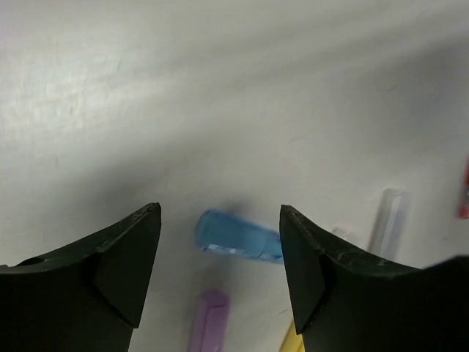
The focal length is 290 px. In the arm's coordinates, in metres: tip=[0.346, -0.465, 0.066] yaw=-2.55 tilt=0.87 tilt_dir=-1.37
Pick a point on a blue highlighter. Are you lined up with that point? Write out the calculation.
Blue highlighter: at (222, 234)
Where the gripper would land if lowered vertically: (192, 197)
Gap right in the image ≈ 0.018 m
Gap up in the image ≈ -0.025 m
Image right, in the arm's axes = (cos(yaw), sin(yaw)) = (cos(-2.55), sin(-2.55)) = (-0.830, -0.558)
Image up, in the arm's axes = (-sin(yaw), cos(yaw)) = (0.558, -0.830)
Move = gap right · image right + gap up · image up = 0.018 · (-0.830, -0.558) + (-0.025) · (0.558, -0.830) = (-0.029, 0.011) m
Target = tip + move = (0.346, -0.465) + (-0.029, 0.011) = (0.317, -0.454) m
Length of the move = √((-0.029)² + 0.011²) = 0.031 m
Lined up (within 0.02 m)? 0.031 ≥ 0.02, so no
